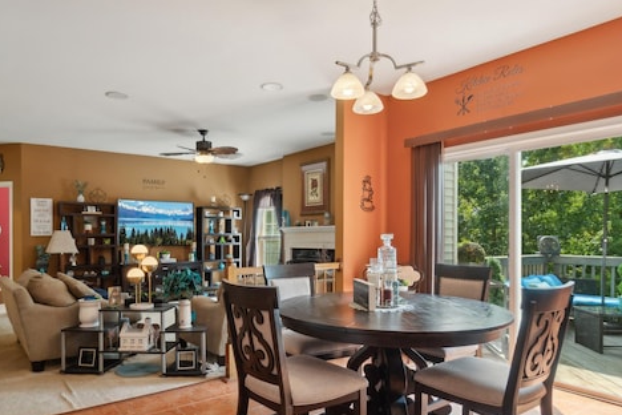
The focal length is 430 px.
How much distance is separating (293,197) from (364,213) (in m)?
3.26

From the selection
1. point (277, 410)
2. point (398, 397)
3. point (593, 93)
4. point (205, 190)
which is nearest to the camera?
point (277, 410)

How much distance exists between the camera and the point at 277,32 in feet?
10.3

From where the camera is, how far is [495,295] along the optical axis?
12.8ft

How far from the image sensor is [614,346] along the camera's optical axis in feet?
11.0

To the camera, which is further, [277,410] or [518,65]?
[518,65]

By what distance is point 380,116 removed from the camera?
4.63 metres

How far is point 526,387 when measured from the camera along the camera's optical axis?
199cm

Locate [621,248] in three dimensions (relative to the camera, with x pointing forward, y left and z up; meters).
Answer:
(3.21, -2.22, -0.30)

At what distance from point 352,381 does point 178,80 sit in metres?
3.24

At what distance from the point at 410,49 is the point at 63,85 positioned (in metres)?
3.30

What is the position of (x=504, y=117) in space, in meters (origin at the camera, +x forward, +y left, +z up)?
(3.64, -1.58, 0.73)

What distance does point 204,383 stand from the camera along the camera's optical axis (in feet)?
11.0

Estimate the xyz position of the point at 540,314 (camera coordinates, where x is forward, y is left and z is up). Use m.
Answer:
(1.91, -0.99, -0.47)

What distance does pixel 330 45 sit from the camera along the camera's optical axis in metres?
3.39

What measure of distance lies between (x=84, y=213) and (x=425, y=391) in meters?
6.42

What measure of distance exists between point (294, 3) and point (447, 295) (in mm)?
2224

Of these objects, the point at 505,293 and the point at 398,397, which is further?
the point at 505,293

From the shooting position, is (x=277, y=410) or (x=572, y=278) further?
(x=572, y=278)

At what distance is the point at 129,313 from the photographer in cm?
370

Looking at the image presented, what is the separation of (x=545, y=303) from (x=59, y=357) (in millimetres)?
3814

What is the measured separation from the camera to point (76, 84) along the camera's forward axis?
13.5 ft

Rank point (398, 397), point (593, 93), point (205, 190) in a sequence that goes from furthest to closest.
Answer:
point (205, 190)
point (593, 93)
point (398, 397)
